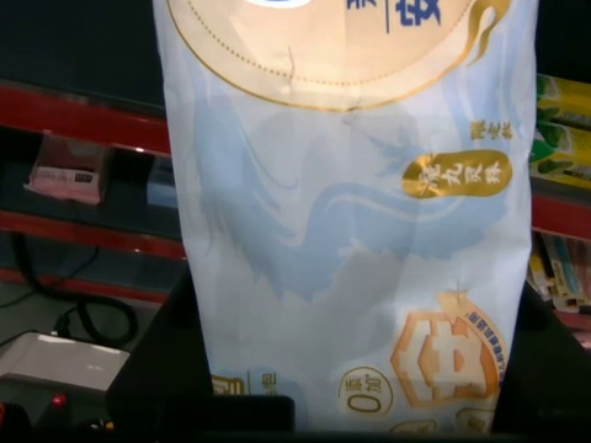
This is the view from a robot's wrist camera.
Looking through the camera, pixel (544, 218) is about 410 mm away.
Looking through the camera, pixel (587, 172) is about 381 mm away.
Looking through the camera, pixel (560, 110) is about 389 mm away.
